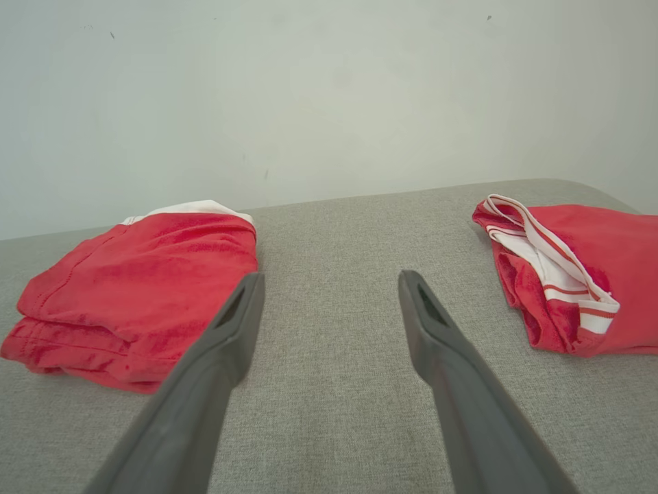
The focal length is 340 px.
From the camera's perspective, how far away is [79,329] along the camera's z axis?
0.218m

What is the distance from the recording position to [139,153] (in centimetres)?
61.5

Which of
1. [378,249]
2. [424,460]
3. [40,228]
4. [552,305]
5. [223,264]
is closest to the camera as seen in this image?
[424,460]

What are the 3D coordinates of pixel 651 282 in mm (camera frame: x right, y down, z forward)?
(210, 22, 203)

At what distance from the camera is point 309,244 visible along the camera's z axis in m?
0.345

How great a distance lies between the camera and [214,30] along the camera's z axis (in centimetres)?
52.7

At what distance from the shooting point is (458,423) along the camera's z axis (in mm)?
64

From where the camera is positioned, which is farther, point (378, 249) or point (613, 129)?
point (613, 129)

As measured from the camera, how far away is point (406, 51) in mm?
532

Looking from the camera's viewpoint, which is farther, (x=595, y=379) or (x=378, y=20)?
(x=378, y=20)

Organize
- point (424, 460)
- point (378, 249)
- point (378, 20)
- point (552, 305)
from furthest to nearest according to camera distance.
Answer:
point (378, 20)
point (378, 249)
point (552, 305)
point (424, 460)

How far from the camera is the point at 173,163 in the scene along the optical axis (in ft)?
2.043

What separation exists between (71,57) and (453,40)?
23.43 inches

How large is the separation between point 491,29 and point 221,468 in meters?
0.640

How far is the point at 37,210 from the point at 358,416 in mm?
780

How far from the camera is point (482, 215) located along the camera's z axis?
0.320 meters

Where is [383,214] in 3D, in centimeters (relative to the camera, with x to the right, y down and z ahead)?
(6.3, -3.8, 39.4)

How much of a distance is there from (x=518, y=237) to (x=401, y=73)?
379mm

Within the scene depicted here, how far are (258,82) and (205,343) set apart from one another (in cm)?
56.3

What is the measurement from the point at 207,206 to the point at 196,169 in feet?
1.166

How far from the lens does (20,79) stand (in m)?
0.562

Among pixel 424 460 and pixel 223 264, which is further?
pixel 223 264

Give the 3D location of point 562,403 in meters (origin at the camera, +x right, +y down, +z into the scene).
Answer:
(0.133, 0.089, 0.176)
